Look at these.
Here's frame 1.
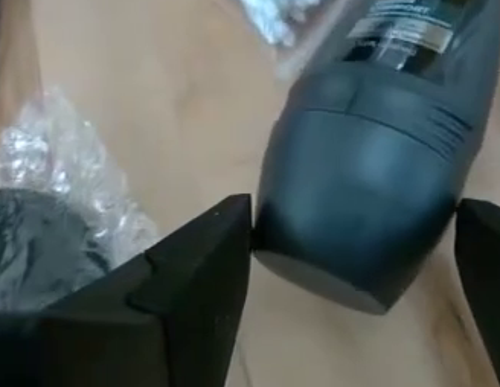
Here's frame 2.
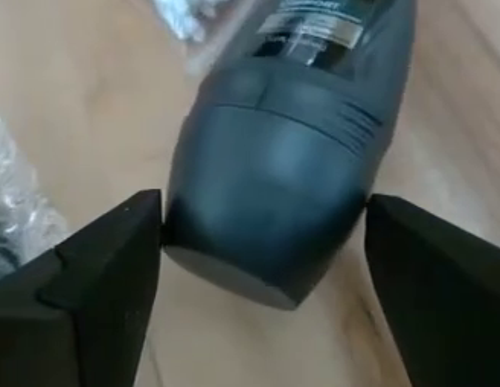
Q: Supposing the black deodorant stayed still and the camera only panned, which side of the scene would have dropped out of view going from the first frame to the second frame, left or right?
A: left
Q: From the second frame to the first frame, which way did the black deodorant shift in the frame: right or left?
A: right
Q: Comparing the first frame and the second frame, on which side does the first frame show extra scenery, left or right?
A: left
